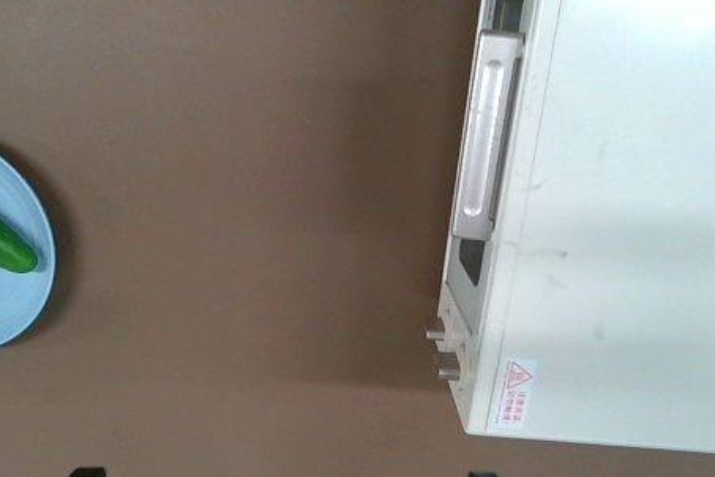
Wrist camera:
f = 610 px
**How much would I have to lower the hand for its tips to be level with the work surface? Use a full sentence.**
To bring its tips level with the work surface, the hand must descend 45.6 cm.

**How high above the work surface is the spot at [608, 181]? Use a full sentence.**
The spot at [608, 181] is 20.9 cm above the work surface.

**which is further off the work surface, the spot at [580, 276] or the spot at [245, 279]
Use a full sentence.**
The one that's higher is the spot at [580, 276].

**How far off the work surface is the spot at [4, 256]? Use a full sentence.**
Measured up from the work surface, the spot at [4, 256] is at 3.6 cm.

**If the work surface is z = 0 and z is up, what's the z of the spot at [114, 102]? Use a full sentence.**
Relative to the work surface, the height of the spot at [114, 102] is 0.0 cm.

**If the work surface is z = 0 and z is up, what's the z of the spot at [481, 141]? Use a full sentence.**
Measured up from the work surface, the spot at [481, 141] is at 19.0 cm.

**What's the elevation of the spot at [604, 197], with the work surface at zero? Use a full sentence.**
Relative to the work surface, the height of the spot at [604, 197] is 20.8 cm.

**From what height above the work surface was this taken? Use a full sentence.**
The lens's height over the work surface is 58.7 cm.

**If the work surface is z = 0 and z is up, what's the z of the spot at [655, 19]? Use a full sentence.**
The spot at [655, 19] is 20.9 cm above the work surface.

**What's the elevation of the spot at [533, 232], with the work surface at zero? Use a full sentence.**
Relative to the work surface, the height of the spot at [533, 232] is 20.7 cm.

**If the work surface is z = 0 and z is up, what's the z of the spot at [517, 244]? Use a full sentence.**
Relative to the work surface, the height of the spot at [517, 244] is 20.7 cm.

